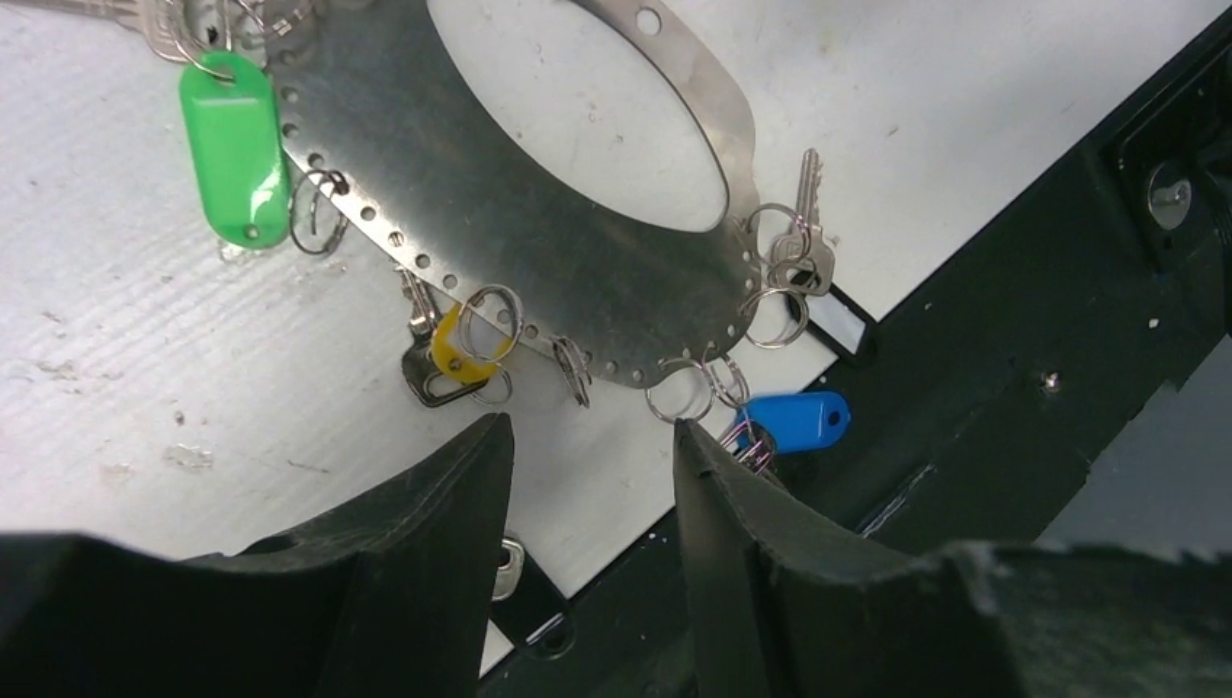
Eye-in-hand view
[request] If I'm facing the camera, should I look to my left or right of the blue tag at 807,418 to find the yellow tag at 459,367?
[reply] right
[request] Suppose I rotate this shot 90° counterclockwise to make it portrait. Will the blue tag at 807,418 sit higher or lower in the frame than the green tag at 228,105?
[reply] higher
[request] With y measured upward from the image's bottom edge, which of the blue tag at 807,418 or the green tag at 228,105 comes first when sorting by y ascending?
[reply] the blue tag
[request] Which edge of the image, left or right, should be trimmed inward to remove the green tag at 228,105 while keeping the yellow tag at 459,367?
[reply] left
